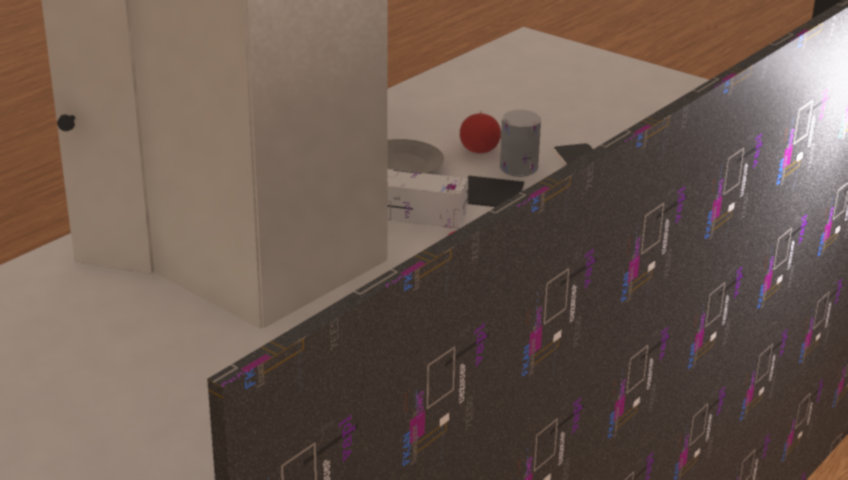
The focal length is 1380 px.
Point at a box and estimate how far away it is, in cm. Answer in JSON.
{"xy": [426, 198], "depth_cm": 241.3}
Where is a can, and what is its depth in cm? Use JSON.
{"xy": [520, 142], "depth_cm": 257.3}
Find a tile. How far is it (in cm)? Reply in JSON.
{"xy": [491, 190], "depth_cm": 255.0}
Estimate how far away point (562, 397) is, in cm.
177.9
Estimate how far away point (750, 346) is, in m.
2.277
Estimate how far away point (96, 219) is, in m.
2.251
